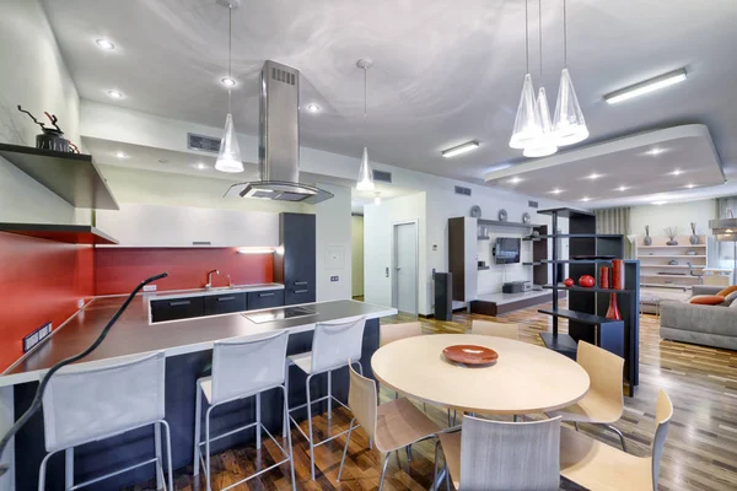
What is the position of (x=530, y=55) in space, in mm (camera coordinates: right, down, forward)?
(1314, -1543, 2529)

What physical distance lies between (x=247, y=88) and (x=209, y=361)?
2493mm

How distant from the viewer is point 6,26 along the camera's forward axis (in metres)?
1.58

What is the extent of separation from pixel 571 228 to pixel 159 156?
549 cm

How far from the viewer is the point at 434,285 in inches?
254

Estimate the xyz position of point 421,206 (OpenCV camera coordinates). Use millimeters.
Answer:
(1111, -804, 6465)

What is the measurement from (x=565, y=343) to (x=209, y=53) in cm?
447

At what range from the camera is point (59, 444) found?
1386mm

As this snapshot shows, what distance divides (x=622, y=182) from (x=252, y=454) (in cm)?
724

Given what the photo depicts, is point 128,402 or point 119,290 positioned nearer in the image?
point 128,402

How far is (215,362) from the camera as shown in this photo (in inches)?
69.3

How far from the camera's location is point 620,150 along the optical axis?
4031mm

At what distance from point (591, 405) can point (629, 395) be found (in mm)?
1714

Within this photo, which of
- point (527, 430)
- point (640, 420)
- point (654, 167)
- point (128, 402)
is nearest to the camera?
point (527, 430)

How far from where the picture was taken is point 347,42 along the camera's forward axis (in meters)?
2.38

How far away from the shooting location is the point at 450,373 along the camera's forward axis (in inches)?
69.2

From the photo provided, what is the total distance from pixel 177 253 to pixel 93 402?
3286 mm

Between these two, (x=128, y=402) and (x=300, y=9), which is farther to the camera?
(x=300, y=9)

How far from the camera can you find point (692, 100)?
3287mm

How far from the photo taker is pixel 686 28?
224 cm

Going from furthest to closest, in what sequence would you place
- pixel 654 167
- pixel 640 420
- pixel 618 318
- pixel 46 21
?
pixel 654 167 → pixel 618 318 → pixel 640 420 → pixel 46 21

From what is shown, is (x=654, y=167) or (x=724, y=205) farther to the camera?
(x=724, y=205)

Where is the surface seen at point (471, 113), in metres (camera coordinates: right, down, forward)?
(1.19, -1.53, 3.59)
